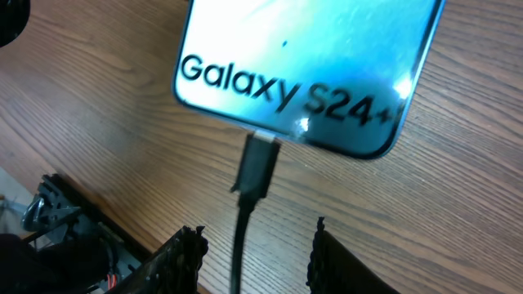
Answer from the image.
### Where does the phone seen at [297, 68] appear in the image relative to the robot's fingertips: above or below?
Above

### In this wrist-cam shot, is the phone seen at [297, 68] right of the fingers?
Yes

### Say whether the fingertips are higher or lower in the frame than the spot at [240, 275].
Higher

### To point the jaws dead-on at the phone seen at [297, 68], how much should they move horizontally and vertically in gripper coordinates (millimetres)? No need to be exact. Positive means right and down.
(11, -60)

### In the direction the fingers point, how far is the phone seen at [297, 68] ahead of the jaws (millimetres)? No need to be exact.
7

